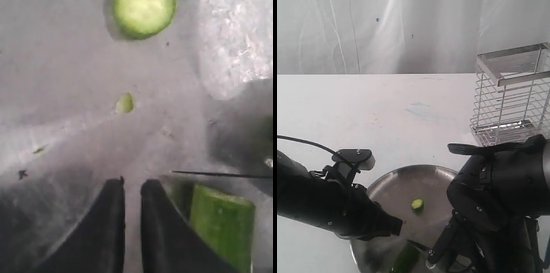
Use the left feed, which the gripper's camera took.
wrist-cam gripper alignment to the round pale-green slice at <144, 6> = right: 0 in, up: 2 in
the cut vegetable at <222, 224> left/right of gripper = right
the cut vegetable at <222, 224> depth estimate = 5 in
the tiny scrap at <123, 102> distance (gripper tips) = 2 in
